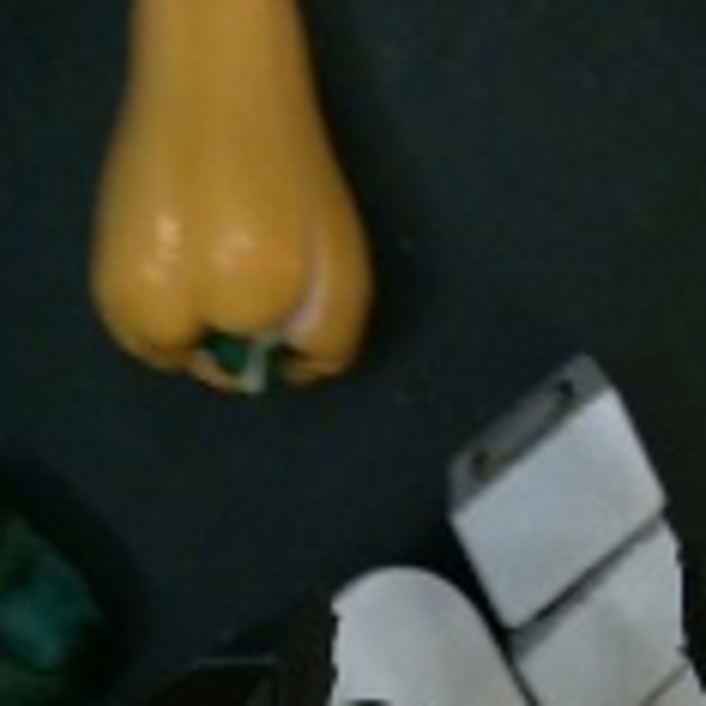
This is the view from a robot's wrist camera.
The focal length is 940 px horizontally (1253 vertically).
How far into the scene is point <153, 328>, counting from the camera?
17.5 cm.
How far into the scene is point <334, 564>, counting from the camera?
22.2 cm.
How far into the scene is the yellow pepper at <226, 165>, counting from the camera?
17.3 cm.
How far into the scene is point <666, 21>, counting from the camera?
20.5 cm.
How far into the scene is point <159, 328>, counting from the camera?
17.5 cm.
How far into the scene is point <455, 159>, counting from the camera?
21.2 cm.
